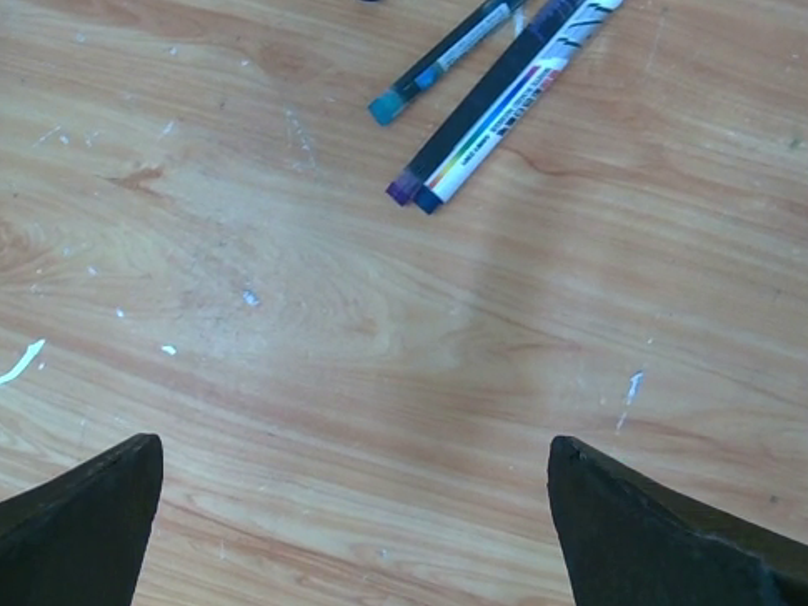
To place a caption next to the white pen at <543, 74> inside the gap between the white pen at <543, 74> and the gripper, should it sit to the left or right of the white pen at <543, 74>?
Left.
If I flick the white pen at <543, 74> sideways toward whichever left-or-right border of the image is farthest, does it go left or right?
Left.
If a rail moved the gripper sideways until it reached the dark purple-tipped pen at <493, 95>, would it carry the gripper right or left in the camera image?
Right.
